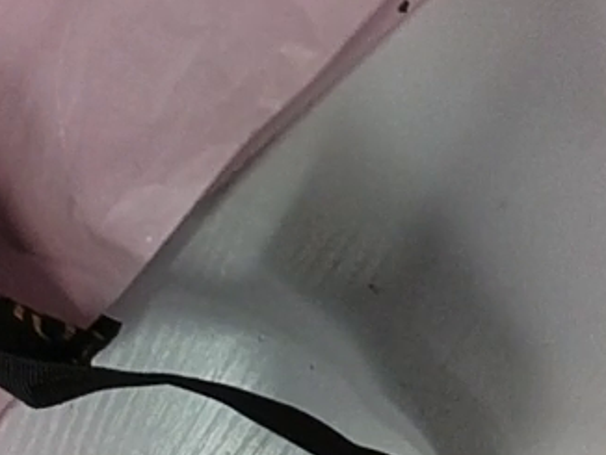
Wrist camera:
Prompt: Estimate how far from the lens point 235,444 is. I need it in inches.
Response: 6.3 in.

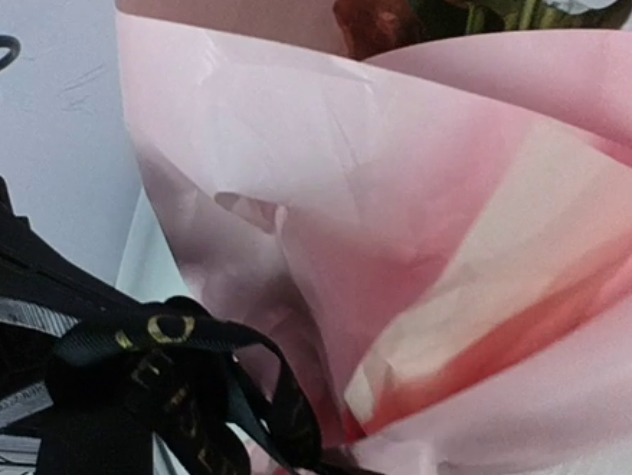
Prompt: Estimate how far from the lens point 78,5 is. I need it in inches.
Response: 19.4 in.

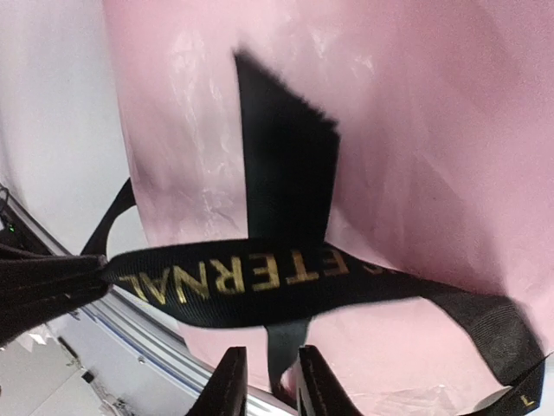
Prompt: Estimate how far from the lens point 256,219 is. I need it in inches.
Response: 4.0 in.

